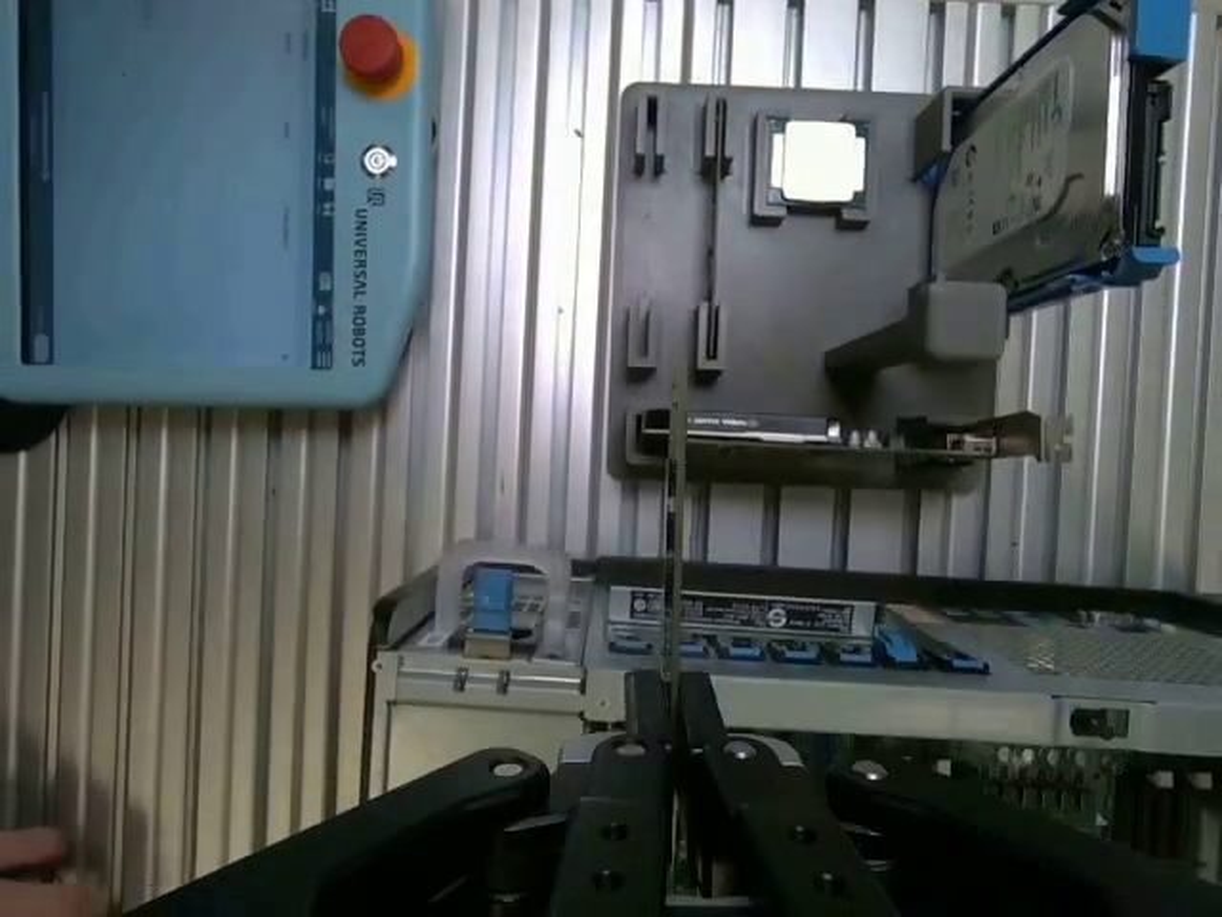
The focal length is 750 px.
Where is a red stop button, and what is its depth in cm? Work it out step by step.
Position in the image: (371, 52)
Edge pixels: (340, 50), (401, 50)
Size in pixels = 401 − 340 = 61 px
Actual size ≈ 2.9 cm
Distance from the camera = focal length × actual size / size in pixels = 750 × 2.9 / 61 = 35.7 cm
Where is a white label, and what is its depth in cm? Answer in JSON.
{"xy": [1003, 180], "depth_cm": 33.4}
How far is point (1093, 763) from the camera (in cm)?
39.7
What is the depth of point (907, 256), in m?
0.409
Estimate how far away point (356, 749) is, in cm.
41.8
